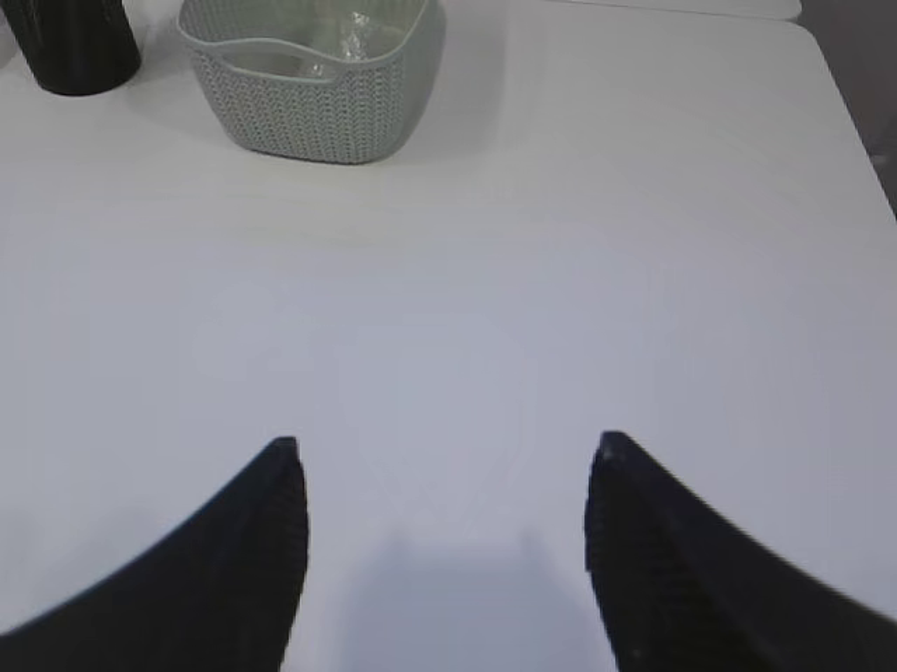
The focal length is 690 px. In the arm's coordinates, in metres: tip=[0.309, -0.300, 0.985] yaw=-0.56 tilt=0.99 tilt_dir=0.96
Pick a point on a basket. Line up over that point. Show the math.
Basket: pixel (316, 105)
Spot straight below the gripper: (405, 630)
Offset right in the picture ≈ -0.061 m
Offset up in the picture ≈ 0.302 m
Picture right, in the arm's axes = (cos(yaw), sin(yaw)) = (cos(-0.56), sin(-0.56)) = (0.847, -0.531)
Picture up, in the arm's axes = (-sin(yaw), cos(yaw)) = (0.531, 0.847)
Move = offset right × picture right + offset up × picture up = -0.061 × (0.847, -0.531) + 0.302 × (0.531, 0.847) = (0.109, 0.288) m
Goal = tip + move = (0.309, -0.300) + (0.109, 0.288) = (0.418, -0.012) m
Distance to move = √(0.109² + 0.288²) = 0.308 m
Lined up to begin with (within 0.02 m)? 0.308 ≥ 0.02, so no
